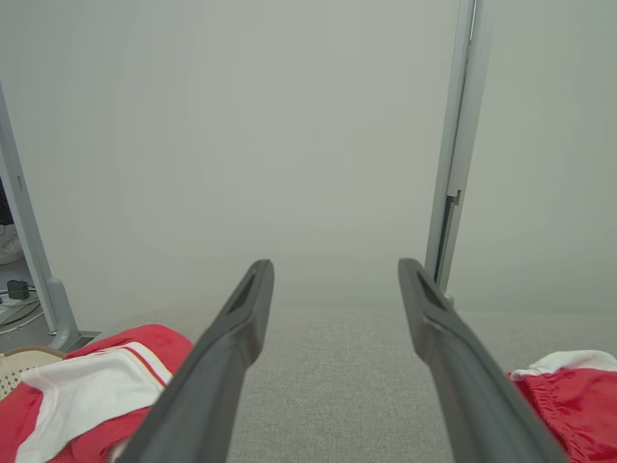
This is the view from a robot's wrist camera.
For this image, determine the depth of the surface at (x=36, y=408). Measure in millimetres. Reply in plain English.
The surface at (x=36, y=408) lies at roughly 300 mm from the camera.
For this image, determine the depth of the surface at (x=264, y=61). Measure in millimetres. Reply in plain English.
The surface at (x=264, y=61) lies at roughly 666 mm from the camera.
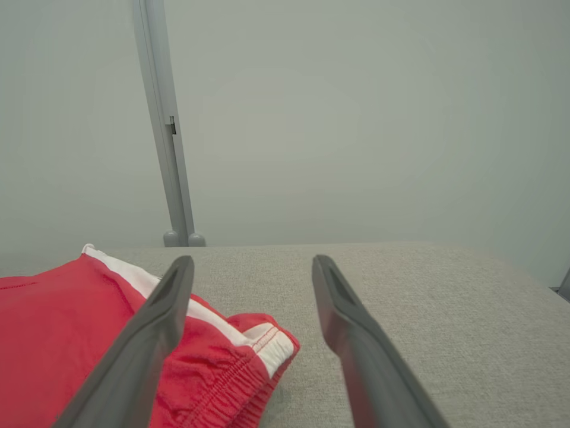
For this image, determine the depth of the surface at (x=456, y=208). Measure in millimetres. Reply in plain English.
The surface at (x=456, y=208) lies at roughly 711 mm from the camera.
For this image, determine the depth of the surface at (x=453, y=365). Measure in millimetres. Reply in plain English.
The surface at (x=453, y=365) lies at roughly 220 mm from the camera.
